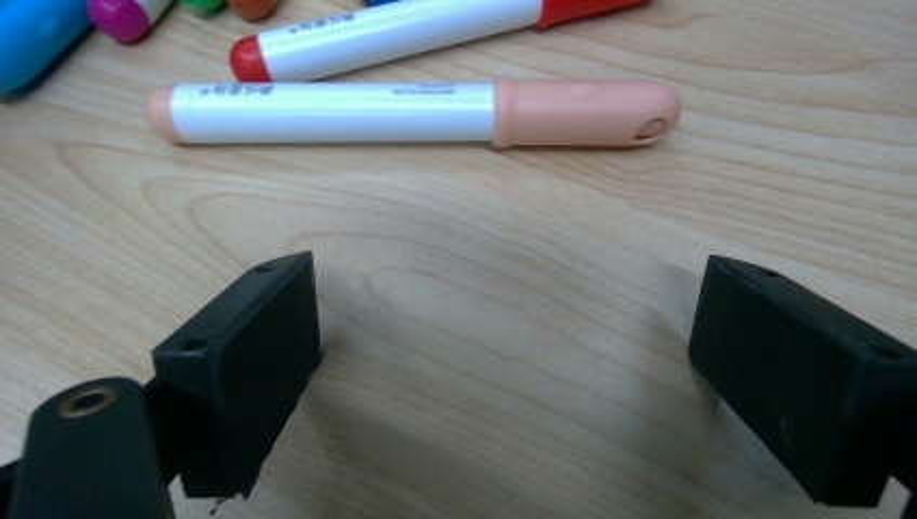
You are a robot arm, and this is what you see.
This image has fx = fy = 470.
[request] Reading the scene right to left like a line of text, which comes first, the peach-capped marker near (552, 113) or the red-capped marker near (308, 50)?
(a) the red-capped marker (b) the peach-capped marker
[reply] b
[request] To push the red-capped marker near (308, 50) away from the peach-pink cap near (613, 113), which side of the red-capped marker near (308, 50) does my hand go on, left or right, from the camera's view?
(a) left (b) right
[reply] b
[request] To slide the pink-capped marker near (122, 27) until it touches the peach-pink cap near (613, 113), which way, right or left, must the pink-capped marker near (122, 27) be pushed as seen in the image?
(a) left (b) right
[reply] b
[request] Is a left pan the correct fix for the pink-capped marker near (122, 27) being off-centre?
(a) no (b) yes
[reply] b
